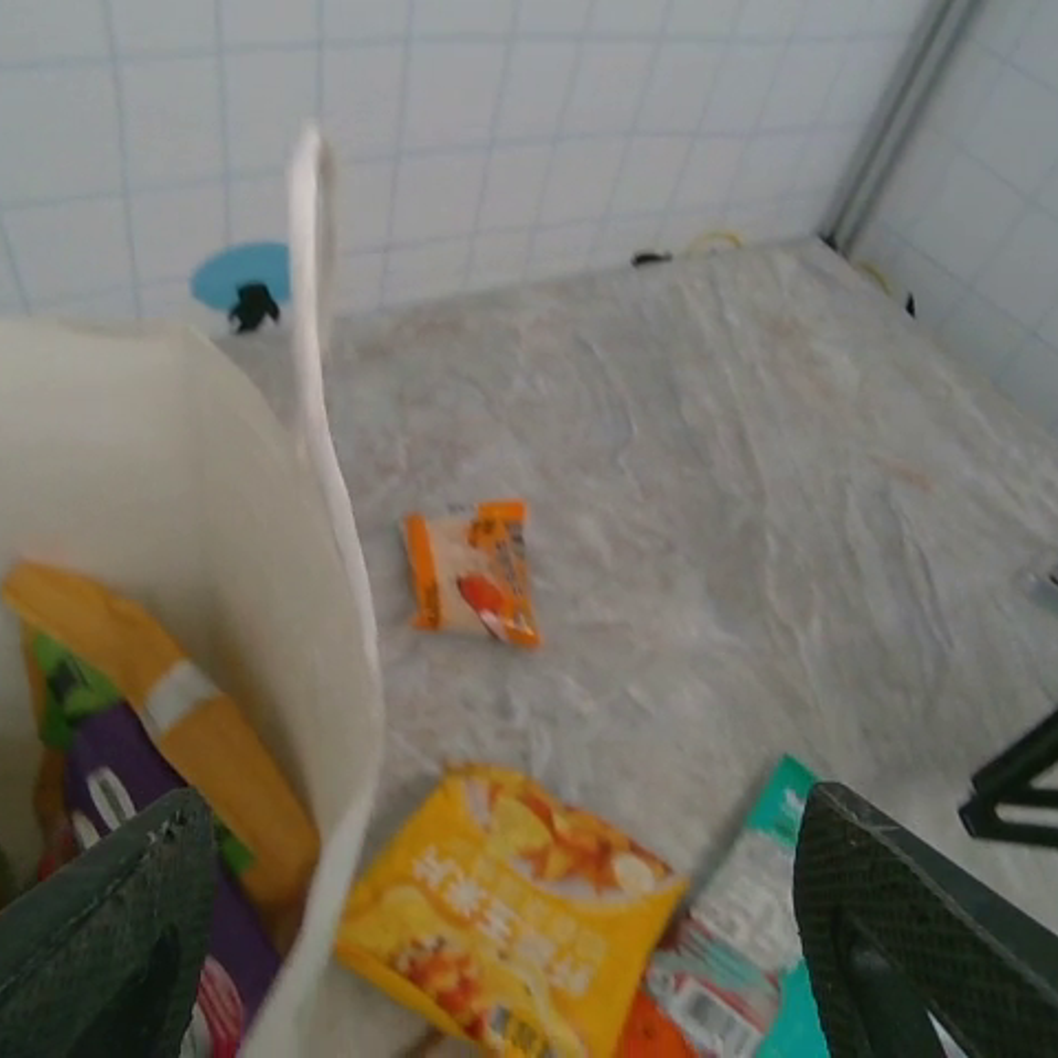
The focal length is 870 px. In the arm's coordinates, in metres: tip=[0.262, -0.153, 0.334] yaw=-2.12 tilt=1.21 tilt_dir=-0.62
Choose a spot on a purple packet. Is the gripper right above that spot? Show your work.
Purple packet: pixel (236, 931)
Going straight down, the gripper lands: below the image
Gap right in the image ≈ -0.048 m
Gap up in the image ≈ 0.046 m
Image right, in the arm's axes = (cos(yaw), sin(yaw)) = (cos(-2.12), sin(-2.12)) = (-0.522, -0.853)
Image up, in the arm's axes = (-sin(yaw), cos(yaw)) = (0.853, -0.522)
Move = gap right * image right + gap up * image up = -0.048 * (-0.522, -0.853) + 0.046 * (0.853, -0.522) = (0.064, 0.017) m
Goal = tip + move = (0.262, -0.153) + (0.064, 0.017) = (0.326, -0.136) m
Length of the move = sqrt(0.064^2 + 0.017^2) = 0.066 m
Lined up (within 0.02 m)? 0.066 >= 0.02, so no
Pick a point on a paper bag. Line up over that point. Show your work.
Paper bag: pixel (303, 660)
Going straight down, the gripper lands: below the image
Gap right in the image ≈ -0.037 m
Gap up in the image ≈ 0.108 m
Image right, in the arm's axes = (cos(yaw), sin(yaw)) = (cos(-2.12), sin(-2.12)) = (-0.522, -0.853)
Image up, in the arm's axes = (-sin(yaw), cos(yaw)) = (0.853, -0.522)
Move = gap right * image right + gap up * image up = -0.037 * (-0.522, -0.853) + 0.108 * (0.853, -0.522) = (0.111, -0.025) m
Goal = tip + move = (0.262, -0.153) + (0.111, -0.025) = (0.373, -0.178) m
Length of the move = sqrt(0.111^2 + (-0.025)^2) = 0.114 m
Lined up to begin with (within 0.02 m)? 0.114 >= 0.02, so no
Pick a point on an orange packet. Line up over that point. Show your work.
Orange packet: pixel (166, 717)
Going straight down, the gripper lands: below the image
Gap right in the image ≈ -0.083 m
Gap up in the image ≈ 0.110 m
Image right, in the arm's axes = (cos(yaw), sin(yaw)) = (cos(-2.12), sin(-2.12)) = (-0.522, -0.853)
Image up, in the arm's axes = (-sin(yaw), cos(yaw)) = (0.853, -0.522)
Move = gap right * image right + gap up * image up = -0.083 * (-0.522, -0.853) + 0.110 * (0.853, -0.522) = (0.137, 0.013) m
Goal = tip + move = (0.262, -0.153) + (0.137, 0.013) = (0.399, -0.140) m
Length of the move = sqrt(0.137^2 + 0.013^2) = 0.138 m
Lined up to begin with (within 0.02 m)? 0.138 >= 0.02, so no
